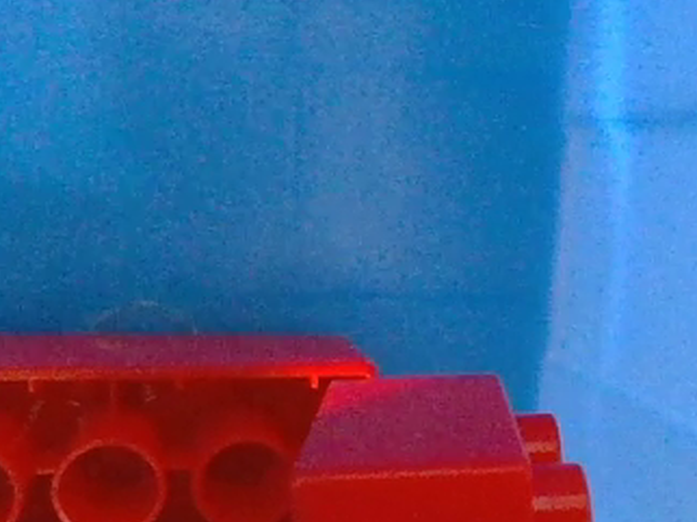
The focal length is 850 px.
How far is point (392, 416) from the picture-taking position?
7.9 cm

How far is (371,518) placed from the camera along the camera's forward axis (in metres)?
0.07

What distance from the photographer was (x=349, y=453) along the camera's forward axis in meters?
0.07

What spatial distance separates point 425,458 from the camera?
0.07 meters

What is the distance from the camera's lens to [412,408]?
81 mm

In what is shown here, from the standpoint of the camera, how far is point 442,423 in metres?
0.08
